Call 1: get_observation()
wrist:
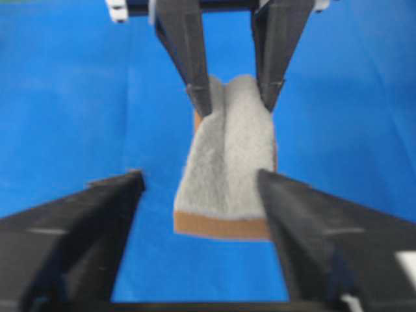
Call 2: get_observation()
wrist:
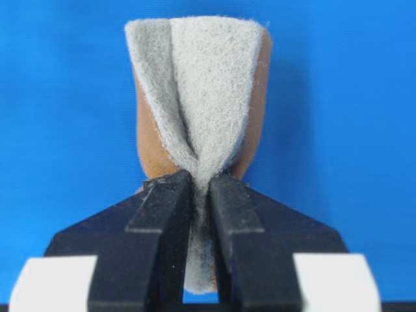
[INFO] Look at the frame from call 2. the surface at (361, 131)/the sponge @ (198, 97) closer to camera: the sponge @ (198, 97)
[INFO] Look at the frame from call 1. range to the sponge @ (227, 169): 23.4 cm
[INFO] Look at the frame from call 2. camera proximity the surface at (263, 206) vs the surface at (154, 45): the surface at (263, 206)
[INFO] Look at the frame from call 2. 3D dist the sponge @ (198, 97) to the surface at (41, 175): 8.3 cm
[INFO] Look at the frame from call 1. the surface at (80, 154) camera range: 44.0 cm
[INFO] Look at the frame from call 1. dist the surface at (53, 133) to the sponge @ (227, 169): 29.2 cm
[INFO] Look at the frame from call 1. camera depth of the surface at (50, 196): 41.1 cm
